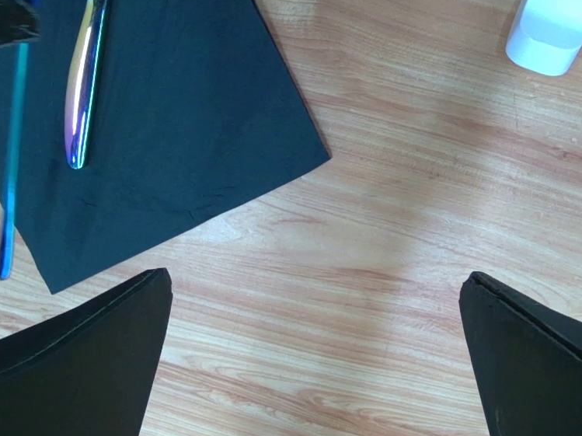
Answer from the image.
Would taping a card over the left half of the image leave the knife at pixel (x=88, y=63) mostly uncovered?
no
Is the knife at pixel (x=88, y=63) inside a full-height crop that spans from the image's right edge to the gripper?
no
